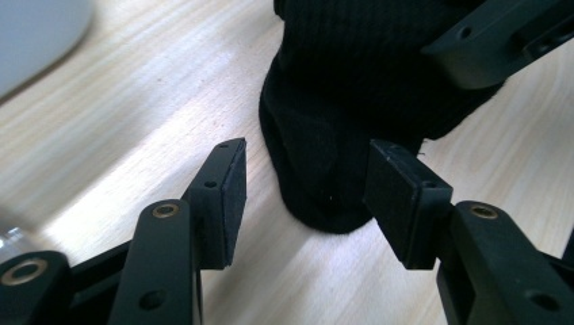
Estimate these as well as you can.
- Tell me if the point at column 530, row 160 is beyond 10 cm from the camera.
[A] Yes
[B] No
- A
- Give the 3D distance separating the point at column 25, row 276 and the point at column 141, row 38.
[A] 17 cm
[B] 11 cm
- B
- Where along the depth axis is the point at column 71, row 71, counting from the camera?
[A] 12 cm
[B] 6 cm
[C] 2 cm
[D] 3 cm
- A
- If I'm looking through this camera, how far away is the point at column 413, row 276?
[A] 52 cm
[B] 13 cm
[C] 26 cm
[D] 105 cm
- B
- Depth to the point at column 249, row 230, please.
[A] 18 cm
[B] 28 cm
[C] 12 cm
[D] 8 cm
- C
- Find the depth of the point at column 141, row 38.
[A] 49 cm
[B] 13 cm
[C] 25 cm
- B
